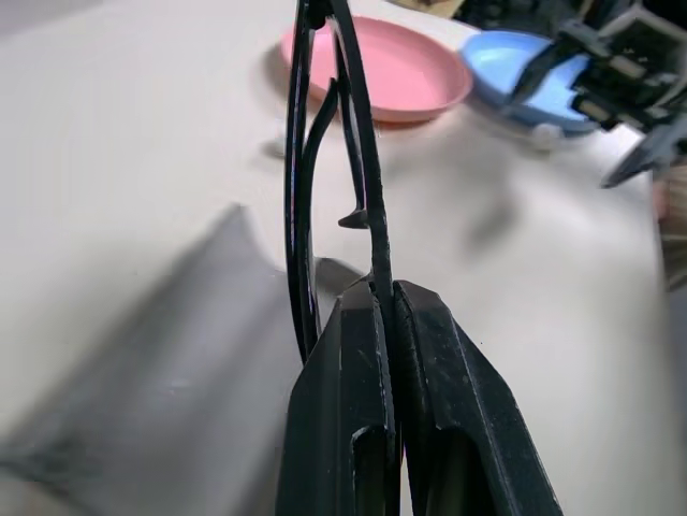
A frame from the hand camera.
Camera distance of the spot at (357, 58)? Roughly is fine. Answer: Roughly 10 centimeters.
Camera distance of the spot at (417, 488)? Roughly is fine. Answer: Roughly 6 centimeters.
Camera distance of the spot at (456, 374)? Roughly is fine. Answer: Roughly 6 centimeters.
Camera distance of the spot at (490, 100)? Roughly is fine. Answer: Roughly 45 centimeters.
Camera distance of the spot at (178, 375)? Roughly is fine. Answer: Roughly 20 centimeters.
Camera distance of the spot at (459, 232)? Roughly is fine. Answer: Roughly 31 centimeters.
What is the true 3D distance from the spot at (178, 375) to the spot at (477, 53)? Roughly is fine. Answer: 49 centimeters or so.
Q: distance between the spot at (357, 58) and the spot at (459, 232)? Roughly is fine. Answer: It comes to 23 centimeters.
